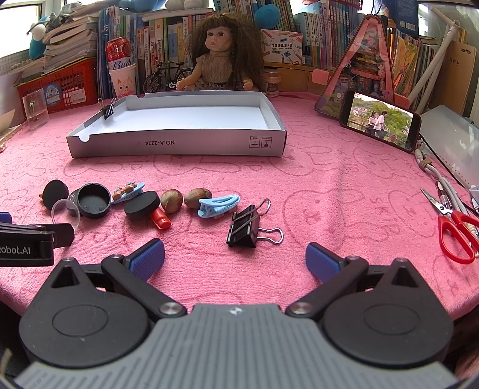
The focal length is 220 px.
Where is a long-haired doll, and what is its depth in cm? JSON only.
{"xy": [227, 45], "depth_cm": 44.0}
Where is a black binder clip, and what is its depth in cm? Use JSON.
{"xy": [245, 223], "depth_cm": 16.1}
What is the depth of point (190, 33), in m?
0.510
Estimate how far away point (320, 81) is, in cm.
43.5
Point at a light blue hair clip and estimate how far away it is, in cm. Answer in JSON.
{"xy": [210, 207], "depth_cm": 17.8}
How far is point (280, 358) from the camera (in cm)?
3.8
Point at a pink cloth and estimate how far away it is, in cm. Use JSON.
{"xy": [341, 189], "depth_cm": 22.5}
